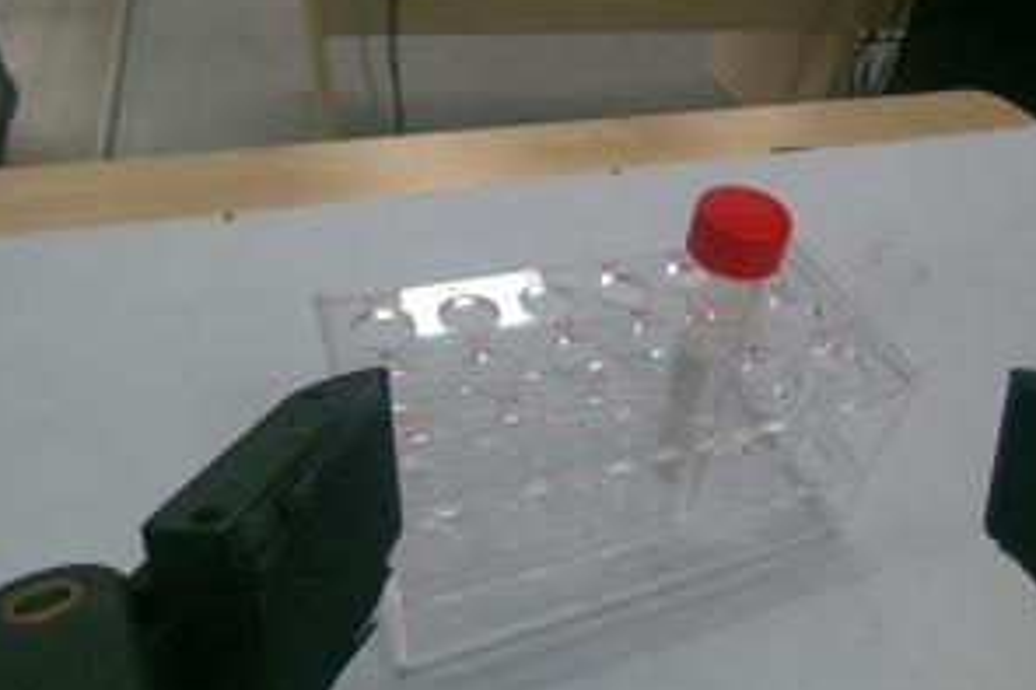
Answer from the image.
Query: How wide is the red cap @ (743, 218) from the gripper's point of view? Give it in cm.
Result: I'd estimate 2.0 centimetres.
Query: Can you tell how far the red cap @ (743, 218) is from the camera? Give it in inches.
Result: Looks like 6.3 inches.
